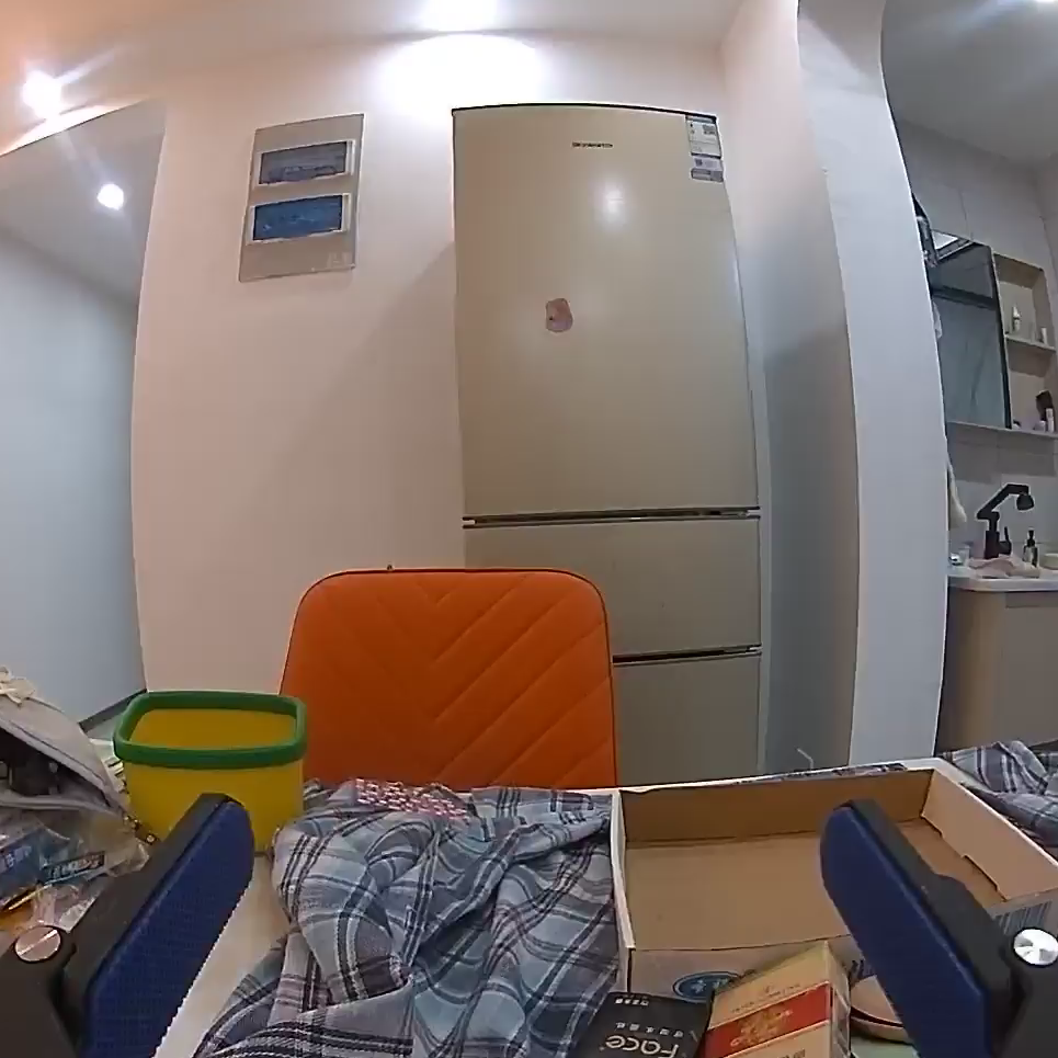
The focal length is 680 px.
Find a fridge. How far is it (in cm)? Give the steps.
Position in the image: (599, 295)
Edges: (462, 449), (753, 437)
Apparent span = √((753 − 462)² + (449 − 437)²) = 291 px
Physical span ≈ 50.7 cm
Distance from the camera = focal length × physical span ÷ apparent span = 680 × 50.7 ÷ 291 = 118.5 cm
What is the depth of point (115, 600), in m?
3.210
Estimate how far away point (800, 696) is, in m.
1.525
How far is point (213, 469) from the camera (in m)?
1.567
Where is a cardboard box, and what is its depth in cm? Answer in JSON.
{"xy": [720, 889], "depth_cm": 36.4}
